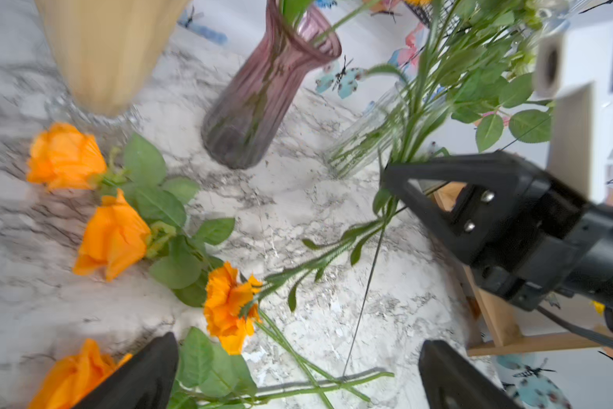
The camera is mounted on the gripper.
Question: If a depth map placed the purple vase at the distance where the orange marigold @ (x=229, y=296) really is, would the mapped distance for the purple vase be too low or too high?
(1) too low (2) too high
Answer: (1) too low

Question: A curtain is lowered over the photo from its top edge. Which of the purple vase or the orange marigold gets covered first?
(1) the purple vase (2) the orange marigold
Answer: (1) the purple vase

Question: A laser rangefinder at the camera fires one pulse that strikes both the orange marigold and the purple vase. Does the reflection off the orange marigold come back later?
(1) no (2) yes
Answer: (1) no

